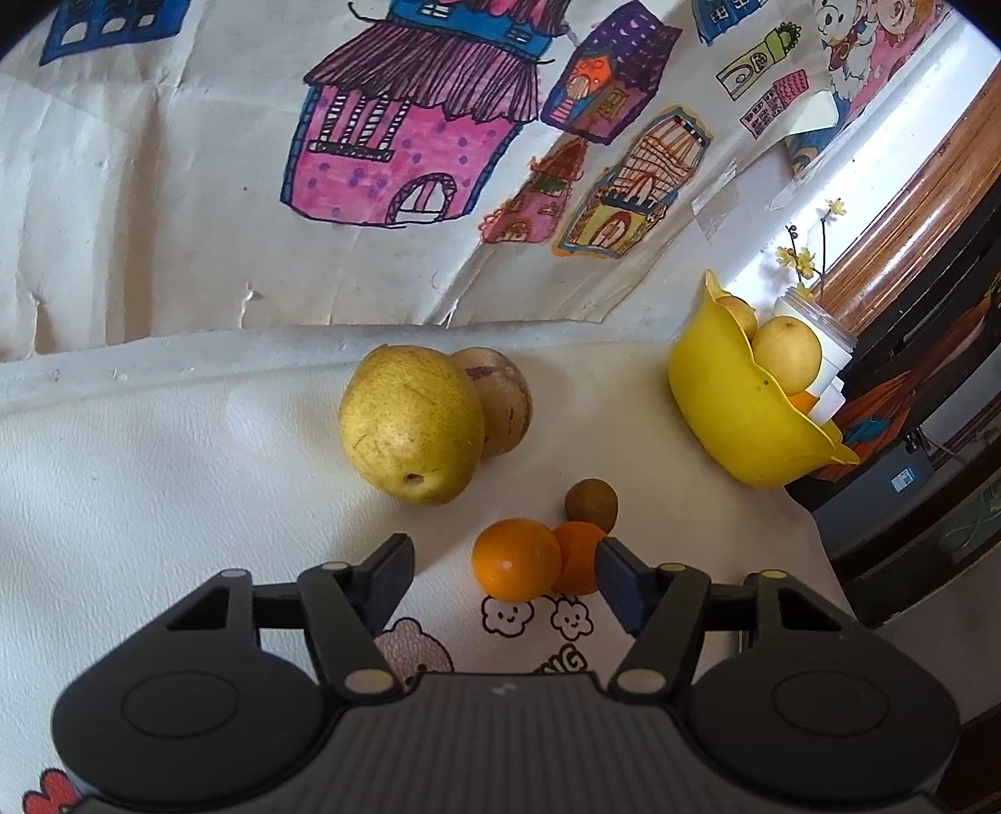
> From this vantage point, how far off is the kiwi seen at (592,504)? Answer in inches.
roughly 8.6 in
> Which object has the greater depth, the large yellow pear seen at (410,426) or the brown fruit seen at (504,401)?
the brown fruit
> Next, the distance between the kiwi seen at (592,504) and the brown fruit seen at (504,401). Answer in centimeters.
roughly 6.6 cm
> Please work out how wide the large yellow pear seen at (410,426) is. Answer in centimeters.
roughly 5.3 cm
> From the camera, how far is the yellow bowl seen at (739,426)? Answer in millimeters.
roughly 330 mm
